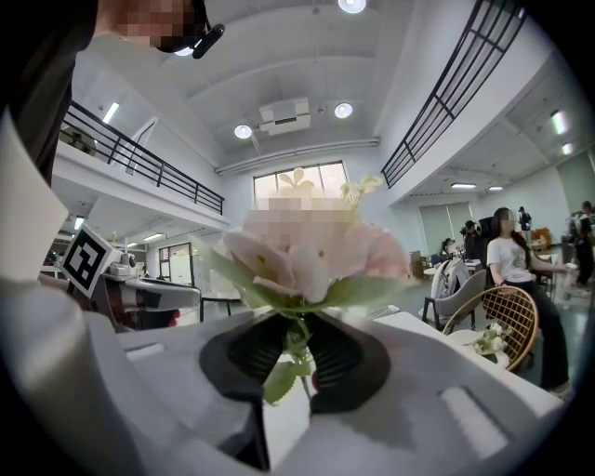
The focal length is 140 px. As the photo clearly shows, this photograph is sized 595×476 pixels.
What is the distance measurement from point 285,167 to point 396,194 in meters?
4.078

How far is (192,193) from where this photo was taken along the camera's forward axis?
3.796 meters

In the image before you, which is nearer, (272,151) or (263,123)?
(263,123)

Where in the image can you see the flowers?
(307, 250)

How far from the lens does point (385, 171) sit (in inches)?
170.89

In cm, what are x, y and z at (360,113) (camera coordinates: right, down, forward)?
(228.8, -456.8, 397.2)

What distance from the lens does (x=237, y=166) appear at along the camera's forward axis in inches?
195.02

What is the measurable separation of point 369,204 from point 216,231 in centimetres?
559.5

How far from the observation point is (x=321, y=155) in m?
5.035

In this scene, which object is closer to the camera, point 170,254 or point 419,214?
point 419,214

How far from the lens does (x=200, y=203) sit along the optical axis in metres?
4.088

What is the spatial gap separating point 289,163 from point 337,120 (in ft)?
8.254

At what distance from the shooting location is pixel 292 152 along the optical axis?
15.446 feet

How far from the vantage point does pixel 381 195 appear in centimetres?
443.2

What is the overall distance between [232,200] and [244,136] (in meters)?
2.382

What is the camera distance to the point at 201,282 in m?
4.574

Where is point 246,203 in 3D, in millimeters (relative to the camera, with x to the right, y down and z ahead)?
(-1935, -1271, 5023)

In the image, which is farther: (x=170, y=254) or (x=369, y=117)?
(x=170, y=254)
